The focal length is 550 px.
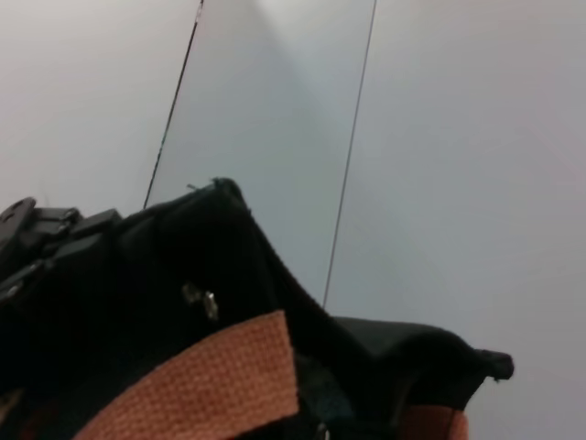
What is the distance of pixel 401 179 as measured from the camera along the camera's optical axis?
65.4 centimetres

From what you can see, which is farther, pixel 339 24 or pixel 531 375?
pixel 339 24

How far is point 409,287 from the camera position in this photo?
59.7cm

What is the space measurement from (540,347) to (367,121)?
13.38 inches

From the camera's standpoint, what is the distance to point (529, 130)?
59.4 cm

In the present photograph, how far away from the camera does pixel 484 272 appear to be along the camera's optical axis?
0.565 m

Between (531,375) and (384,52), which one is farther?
(384,52)

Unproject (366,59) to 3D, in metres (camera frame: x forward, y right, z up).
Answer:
(0.746, 0.090, 0.217)

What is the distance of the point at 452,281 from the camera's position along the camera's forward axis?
57.7 cm

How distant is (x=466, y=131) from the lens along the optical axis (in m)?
0.633

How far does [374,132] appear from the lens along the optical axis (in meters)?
0.698

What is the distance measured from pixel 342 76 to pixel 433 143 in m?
0.180

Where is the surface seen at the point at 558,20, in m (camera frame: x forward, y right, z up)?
(0.620, 0.287, 0.222)

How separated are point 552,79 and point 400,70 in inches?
7.27

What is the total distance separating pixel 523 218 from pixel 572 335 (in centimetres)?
12.3

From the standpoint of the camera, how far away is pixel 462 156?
62.4 cm

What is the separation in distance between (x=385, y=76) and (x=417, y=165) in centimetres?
14.4

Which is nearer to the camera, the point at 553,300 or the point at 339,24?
the point at 553,300

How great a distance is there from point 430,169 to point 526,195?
11.1cm

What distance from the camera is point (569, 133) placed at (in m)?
0.572

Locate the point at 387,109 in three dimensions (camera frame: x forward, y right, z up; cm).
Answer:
(70.0, 11.1, 14.1)
